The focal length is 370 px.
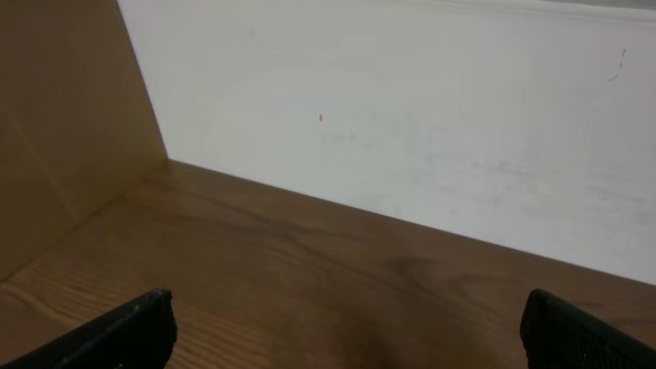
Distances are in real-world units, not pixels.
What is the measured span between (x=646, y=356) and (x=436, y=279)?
0.50 metres

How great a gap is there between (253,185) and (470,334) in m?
0.45

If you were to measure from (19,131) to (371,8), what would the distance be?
0.49m

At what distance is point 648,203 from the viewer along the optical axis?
45.3 cm

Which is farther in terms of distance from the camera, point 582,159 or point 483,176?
point 483,176

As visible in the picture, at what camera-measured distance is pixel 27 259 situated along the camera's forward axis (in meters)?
0.56

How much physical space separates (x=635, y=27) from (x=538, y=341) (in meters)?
0.42

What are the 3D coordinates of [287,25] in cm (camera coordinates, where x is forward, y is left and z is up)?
(50.2, 5.5, 21.9)

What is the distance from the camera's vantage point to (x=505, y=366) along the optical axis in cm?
43.2

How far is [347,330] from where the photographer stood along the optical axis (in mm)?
473

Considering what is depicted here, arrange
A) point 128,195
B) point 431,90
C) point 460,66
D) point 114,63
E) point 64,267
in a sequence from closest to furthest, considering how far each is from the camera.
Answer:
1. point 460,66
2. point 431,90
3. point 64,267
4. point 114,63
5. point 128,195

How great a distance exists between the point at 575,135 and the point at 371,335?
36.1cm

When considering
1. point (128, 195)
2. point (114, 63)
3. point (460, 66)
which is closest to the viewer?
point (460, 66)

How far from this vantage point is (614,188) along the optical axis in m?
0.46

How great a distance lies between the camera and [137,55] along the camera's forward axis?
2.095ft

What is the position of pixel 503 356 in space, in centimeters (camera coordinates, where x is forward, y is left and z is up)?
(44.2, -21.8, -21.3)

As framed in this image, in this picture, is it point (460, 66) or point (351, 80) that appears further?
point (351, 80)

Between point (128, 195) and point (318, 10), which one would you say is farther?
point (128, 195)

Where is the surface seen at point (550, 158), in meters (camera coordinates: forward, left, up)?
(0.469, -0.296, 0.035)

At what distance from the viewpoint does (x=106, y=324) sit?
0.247 feet

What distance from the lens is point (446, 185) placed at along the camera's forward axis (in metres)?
0.56

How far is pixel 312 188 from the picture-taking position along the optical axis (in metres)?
0.67

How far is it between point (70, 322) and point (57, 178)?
8.74 inches
